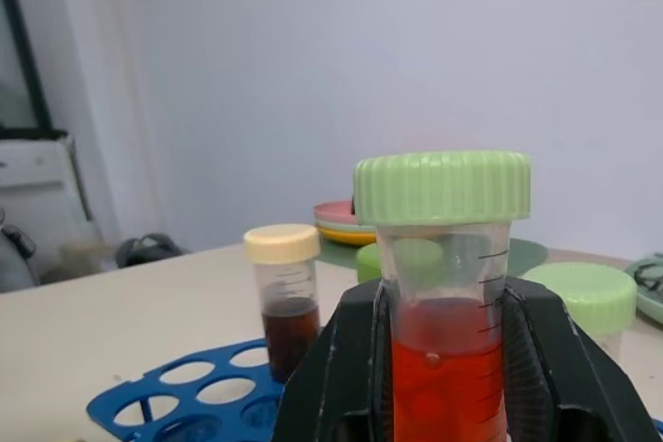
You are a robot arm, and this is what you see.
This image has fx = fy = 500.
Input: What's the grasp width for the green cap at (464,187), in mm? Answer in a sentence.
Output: Measured across, the green cap at (464,187) comes to 12 mm.
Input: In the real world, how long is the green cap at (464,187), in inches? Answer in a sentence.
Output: The actual length of the green cap at (464,187) is close to 1.2 in.
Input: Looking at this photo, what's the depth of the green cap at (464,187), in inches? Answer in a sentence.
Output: The z-distance from the camera to the green cap at (464,187) is 3.1 in.
